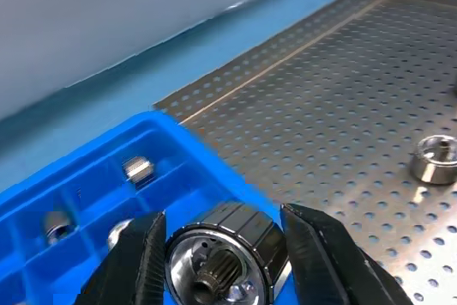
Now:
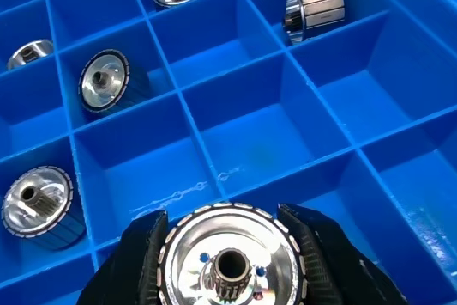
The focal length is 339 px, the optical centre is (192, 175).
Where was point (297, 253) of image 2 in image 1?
on the gripper
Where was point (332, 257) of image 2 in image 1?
on the gripper
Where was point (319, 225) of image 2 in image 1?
on the gripper
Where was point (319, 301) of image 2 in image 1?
on the gripper
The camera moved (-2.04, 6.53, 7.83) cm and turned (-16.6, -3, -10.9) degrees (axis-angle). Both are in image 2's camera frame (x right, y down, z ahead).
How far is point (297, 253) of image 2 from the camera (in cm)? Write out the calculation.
In image 1: it moves with the camera, so can't triangulate
Estimated depth ≈ 8.4 cm
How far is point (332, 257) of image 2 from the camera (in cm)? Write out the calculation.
In image 1: it moves with the camera, so can't triangulate
Estimated depth ≈ 7.3 cm
